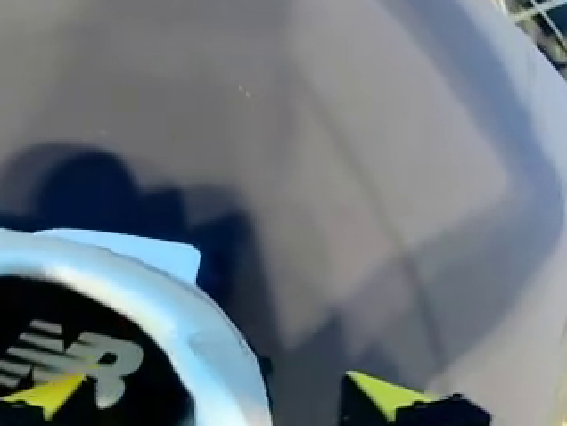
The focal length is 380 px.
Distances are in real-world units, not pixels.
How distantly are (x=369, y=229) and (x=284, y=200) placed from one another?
0.059 m

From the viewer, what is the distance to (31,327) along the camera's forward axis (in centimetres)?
11.1

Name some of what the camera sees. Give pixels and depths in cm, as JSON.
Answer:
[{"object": "black insole", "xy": [75, 353], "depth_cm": 11.7}]

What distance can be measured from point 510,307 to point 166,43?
34.8 centimetres

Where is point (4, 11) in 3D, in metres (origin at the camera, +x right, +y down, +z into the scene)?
(-0.139, -0.110, 0.136)

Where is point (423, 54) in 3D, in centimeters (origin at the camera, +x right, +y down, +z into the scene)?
(11.1, -12.1, 25.8)

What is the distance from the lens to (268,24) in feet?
0.658

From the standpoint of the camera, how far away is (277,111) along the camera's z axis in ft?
0.655

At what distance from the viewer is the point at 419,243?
0.797 ft

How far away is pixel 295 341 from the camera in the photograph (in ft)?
0.654

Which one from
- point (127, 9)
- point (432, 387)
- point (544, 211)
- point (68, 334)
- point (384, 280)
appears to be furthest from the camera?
point (544, 211)

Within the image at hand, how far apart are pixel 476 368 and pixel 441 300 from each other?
9.2 cm

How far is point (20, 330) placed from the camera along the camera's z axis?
4.29 inches

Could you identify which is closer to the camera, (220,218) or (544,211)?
(220,218)

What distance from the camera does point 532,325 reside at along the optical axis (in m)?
0.325

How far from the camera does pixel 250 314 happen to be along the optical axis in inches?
7.41

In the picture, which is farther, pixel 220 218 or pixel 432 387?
pixel 432 387

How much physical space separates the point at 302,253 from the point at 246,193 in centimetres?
4.5
